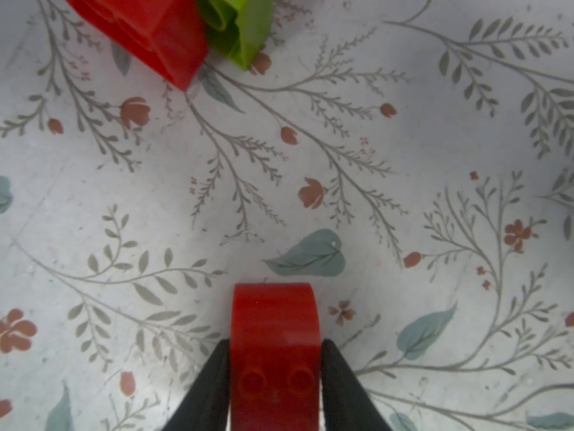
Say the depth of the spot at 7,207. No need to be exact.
87 mm
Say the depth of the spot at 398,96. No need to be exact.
107 mm
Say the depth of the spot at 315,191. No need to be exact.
103 mm
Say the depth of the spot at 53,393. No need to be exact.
91 mm
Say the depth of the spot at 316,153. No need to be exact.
103 mm
